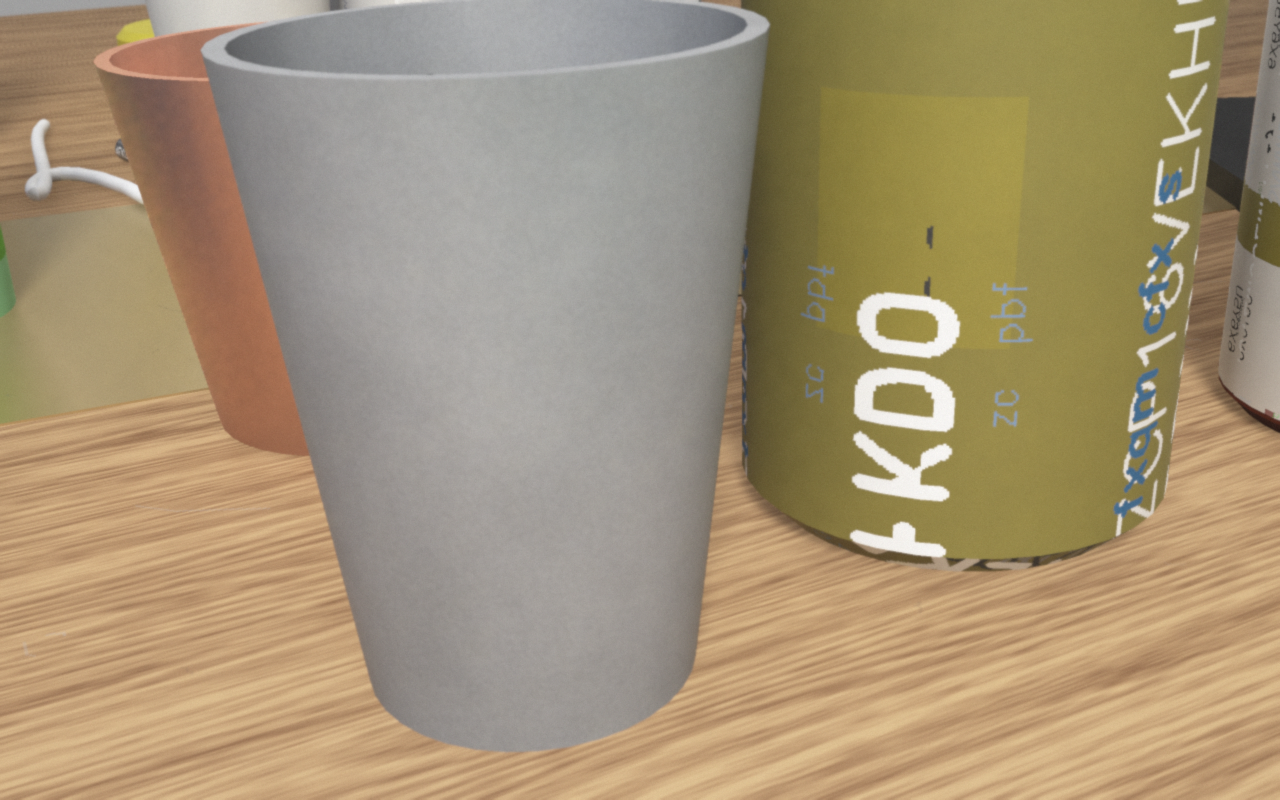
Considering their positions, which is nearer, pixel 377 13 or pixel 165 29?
pixel 377 13

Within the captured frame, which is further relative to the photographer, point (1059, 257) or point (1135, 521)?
point (1135, 521)

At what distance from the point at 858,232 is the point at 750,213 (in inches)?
1.16

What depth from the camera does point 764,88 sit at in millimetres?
239

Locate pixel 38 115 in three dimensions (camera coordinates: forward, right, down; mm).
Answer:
(692, -299, -141)

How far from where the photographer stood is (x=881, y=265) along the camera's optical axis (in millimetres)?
229

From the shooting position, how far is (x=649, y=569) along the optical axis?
200mm

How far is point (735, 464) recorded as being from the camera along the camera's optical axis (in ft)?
0.973

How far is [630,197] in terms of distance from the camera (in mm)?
170

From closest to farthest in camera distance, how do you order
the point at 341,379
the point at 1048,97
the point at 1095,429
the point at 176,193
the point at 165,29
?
the point at 341,379, the point at 1048,97, the point at 1095,429, the point at 176,193, the point at 165,29

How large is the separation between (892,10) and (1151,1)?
1.54 inches

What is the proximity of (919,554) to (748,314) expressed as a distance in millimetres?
55

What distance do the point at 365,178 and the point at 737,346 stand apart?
0.205 m

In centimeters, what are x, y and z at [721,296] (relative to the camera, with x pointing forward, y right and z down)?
(19.2, 1.1, -1.4)

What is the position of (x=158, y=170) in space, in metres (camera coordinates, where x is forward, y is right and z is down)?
(0.280, -0.097, -0.046)

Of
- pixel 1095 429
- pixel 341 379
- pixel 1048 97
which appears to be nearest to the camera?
pixel 341 379

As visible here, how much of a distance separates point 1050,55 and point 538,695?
0.123 meters

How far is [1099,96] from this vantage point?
8.44 inches

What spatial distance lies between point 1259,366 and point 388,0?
0.345 metres

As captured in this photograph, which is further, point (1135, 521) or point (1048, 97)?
point (1135, 521)

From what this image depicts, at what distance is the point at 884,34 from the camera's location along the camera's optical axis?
21.5 cm

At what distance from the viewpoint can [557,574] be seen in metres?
0.193

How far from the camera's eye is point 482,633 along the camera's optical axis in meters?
0.197
